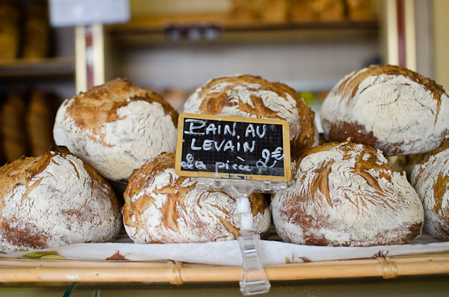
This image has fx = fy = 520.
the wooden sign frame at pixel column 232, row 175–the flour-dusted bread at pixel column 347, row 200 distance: 12.0 cm
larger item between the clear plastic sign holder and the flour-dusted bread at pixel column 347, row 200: The flour-dusted bread
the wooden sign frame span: 11.4 cm
